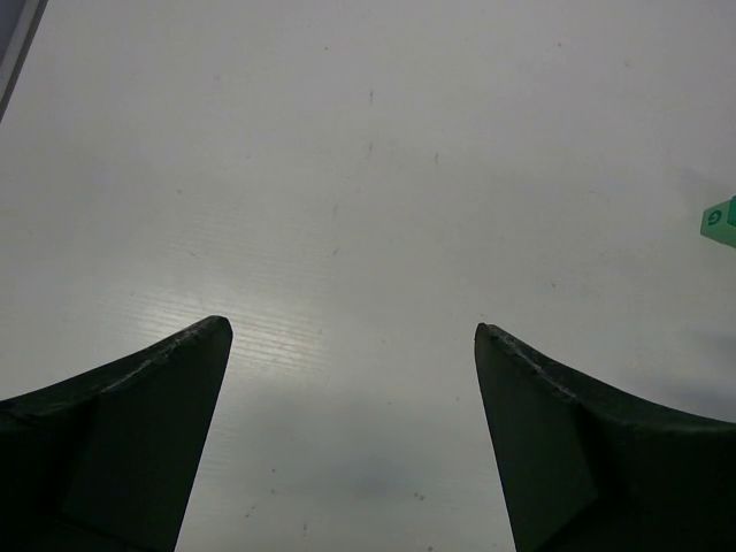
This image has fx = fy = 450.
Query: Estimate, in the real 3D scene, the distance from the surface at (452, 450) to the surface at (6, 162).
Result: roughly 0.429 m
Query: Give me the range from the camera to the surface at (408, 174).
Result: 0.418 m from the camera.
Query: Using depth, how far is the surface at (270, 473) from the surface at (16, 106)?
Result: 0.362 m
